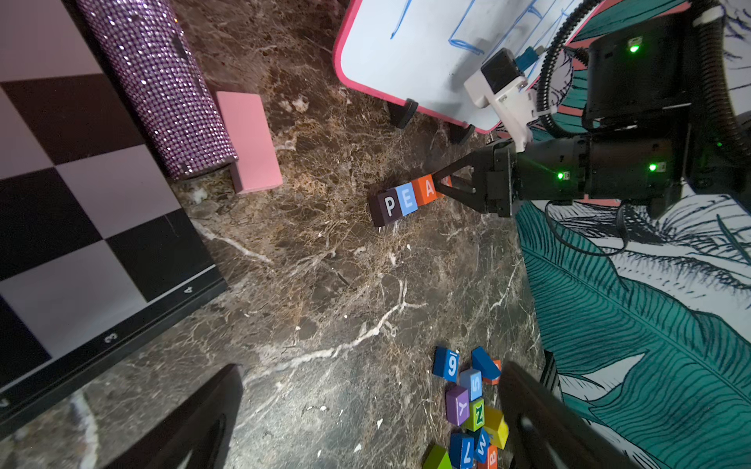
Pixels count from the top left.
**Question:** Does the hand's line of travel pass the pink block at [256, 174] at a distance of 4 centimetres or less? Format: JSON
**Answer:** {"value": false}

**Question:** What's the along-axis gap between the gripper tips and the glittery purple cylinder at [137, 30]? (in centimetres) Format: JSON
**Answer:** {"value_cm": 8.7}

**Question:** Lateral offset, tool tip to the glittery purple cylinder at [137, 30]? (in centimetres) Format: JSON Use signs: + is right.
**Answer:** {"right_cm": -10.8}

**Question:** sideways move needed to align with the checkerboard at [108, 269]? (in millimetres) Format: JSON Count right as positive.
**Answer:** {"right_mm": -113}

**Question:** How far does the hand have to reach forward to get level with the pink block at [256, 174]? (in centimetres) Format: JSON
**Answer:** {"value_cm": 11.0}

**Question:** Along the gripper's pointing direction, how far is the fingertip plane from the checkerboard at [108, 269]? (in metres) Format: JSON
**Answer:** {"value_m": 0.032}

